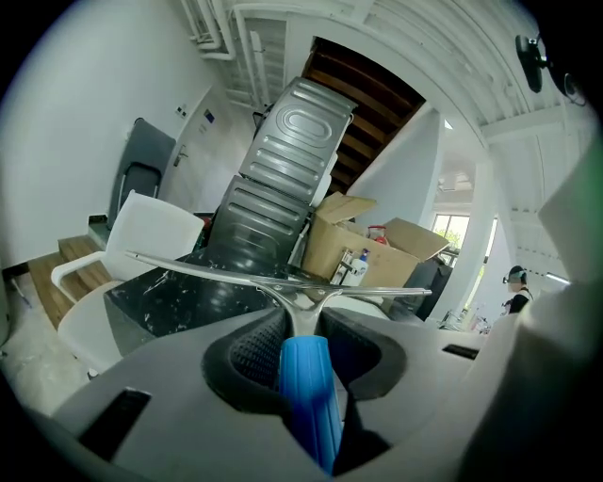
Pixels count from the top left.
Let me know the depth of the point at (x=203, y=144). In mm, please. 1946
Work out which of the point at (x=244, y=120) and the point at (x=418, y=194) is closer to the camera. point at (x=418, y=194)
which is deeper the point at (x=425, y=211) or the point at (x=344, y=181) point at (x=344, y=181)
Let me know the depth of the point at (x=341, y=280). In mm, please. 631
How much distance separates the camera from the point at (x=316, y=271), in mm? 724
